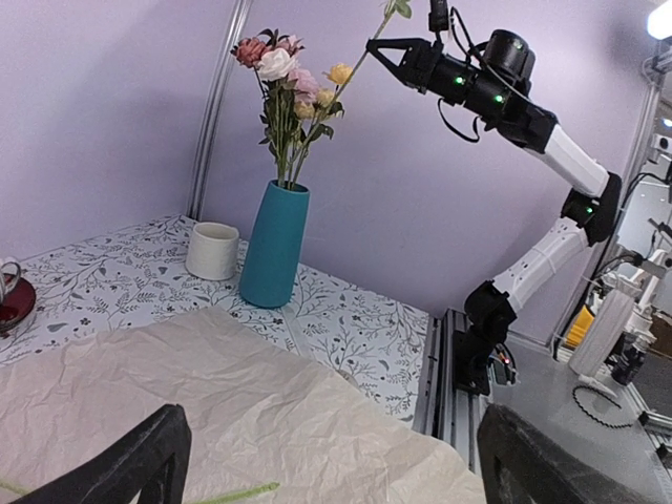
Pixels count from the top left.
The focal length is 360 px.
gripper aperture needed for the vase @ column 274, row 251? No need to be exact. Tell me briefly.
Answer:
Around 9 cm, I'd say.
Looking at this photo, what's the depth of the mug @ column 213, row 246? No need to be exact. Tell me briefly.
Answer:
63 cm.
